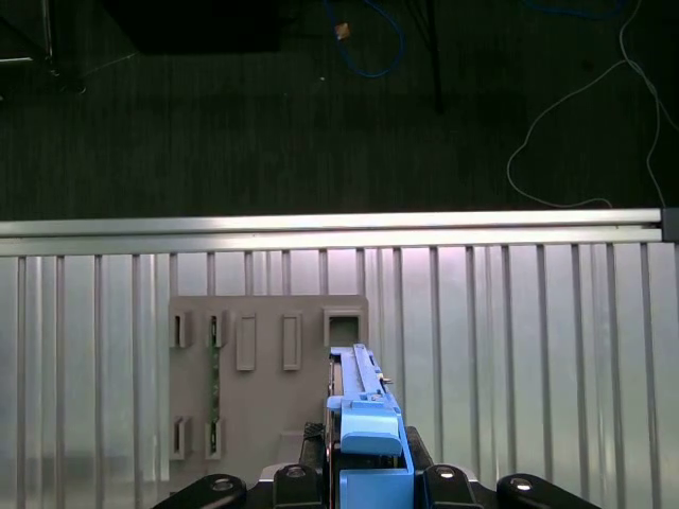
Euclidean distance the disk seen at (366,419) to the point at (538,383) (cm):
40.6
straight-line distance the point at (149,90) to the grey fixture plate seen at (255,381) (cm):
114.7
spatial distance the point at (249,191) to the point at (129,44) (cm):
57.7
est. distance the point at (486,438) to the point at (562,150) (cm):
113.7
closer one (the disk seen at (366,419), the point at (486,438)):
disk seen at (366,419)
